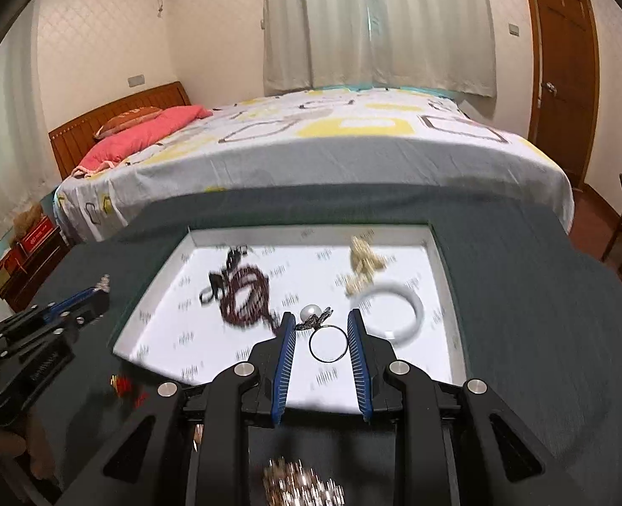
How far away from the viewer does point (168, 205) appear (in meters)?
0.557

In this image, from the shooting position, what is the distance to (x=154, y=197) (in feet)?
2.133

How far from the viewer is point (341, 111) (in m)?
0.740

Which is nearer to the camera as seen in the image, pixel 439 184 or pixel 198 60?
pixel 439 184

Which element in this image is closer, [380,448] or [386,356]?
[386,356]

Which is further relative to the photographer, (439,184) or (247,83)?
(247,83)

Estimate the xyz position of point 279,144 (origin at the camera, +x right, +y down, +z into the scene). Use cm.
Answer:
(-6.9, -22.9, 51.0)

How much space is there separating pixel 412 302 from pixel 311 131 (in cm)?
46.0

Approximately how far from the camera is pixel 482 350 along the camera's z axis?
18.3 cm

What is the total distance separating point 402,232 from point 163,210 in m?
0.528

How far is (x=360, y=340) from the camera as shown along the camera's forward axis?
0.093 metres

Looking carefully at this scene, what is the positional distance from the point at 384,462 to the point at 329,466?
3.9cm

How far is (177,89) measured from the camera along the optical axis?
1.724 m

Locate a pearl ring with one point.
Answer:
(325,338)

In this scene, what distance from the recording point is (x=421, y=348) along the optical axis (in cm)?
19.7

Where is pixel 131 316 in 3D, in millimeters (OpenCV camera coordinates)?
(-206, 71, 237)

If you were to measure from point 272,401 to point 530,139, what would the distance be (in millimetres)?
2335

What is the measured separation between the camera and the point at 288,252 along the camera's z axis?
32.4cm

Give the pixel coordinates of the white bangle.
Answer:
[397, 310]
